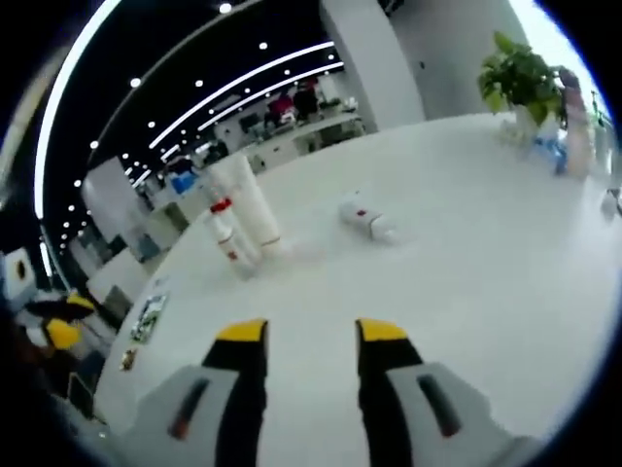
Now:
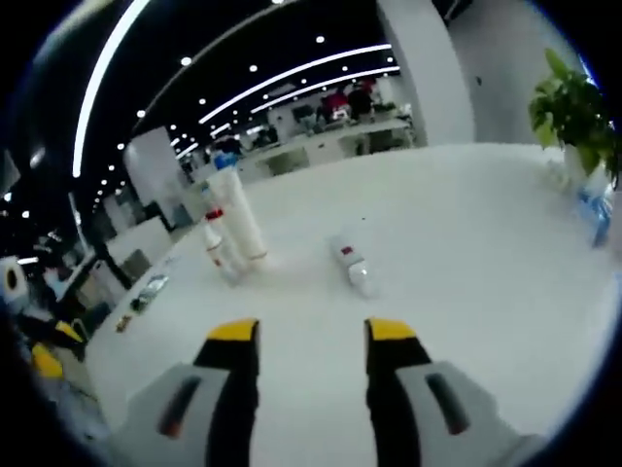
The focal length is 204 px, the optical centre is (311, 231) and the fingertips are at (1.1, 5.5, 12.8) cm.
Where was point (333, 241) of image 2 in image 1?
[344, 210]
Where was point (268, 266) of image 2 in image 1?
[281, 249]
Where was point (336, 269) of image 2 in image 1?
[355, 233]
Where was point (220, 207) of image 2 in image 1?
[227, 197]
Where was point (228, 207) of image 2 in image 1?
[237, 194]
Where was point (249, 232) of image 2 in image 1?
[261, 215]
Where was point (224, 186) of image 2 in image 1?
[233, 171]
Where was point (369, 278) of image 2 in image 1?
[393, 228]
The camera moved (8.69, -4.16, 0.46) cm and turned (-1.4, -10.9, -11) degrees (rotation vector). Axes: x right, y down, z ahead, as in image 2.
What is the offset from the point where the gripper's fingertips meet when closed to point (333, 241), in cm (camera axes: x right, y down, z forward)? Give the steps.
Same point in image 1: (344, 210)
Lens distortion: small
With the camera's turn undone = (344, 210) rotated by (1.4, 10.9, 11) degrees = (390, 215)
Shift in x = 390 - 333 = 57 px
Pixels from centre = 390 - 311 = 79 px
Depth = (focal length · move right - pixels from centre · move ahead) / shift = (204 · 8.69 - 79 · 0.46) / 57 = (1772.76 - 36.34) / 57 = 1736.42 / 57 = 30.5 cm
Right of the camera = (x - centre x) · depth / focal length = (333 - 311) · 30.5 / 204 = 3.3 cm
Down from the camera = (y - centre y) · depth / focal length = (241 - 231) · 30.5 / 204 = 1.5 cm
From the fingertips = (right, down, depth) - fingertips = (3.3, 1.5, 30.5) - (1.1, 5.5, 12.8) = (2.2, -4.0, 17.7) cm
Between the fingers? no
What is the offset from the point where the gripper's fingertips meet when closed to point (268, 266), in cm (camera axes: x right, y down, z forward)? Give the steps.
Same point in image 1: (281, 249)
Lens distortion: small
With the camera's turn undone = (281, 249) rotated by (1.4, 10.9, 11) degrees = (317, 242)
Shift in x = 317 - 268 = 49 px
Pixels from centre = 317 - 311 = 6 px
Depth = (focal length · move right - pixels from centre · move ahead) / shift = (204 · 8.69 - 6 · 0.46) / 49 = (1772.76 - 2.76) / 49 = 1770 / 49 = 36.1 cm
Right of the camera ≈ -7.9 cm
Down from the camera ≈ 6.4 cm
From the fingertips = (right, down, depth) - fingertips = (-7.9, 6.4, 36.1) - (1.1, 5.5, 12.8) = (-9.0, 0.9, 23.3) cm
Between the fingers? no
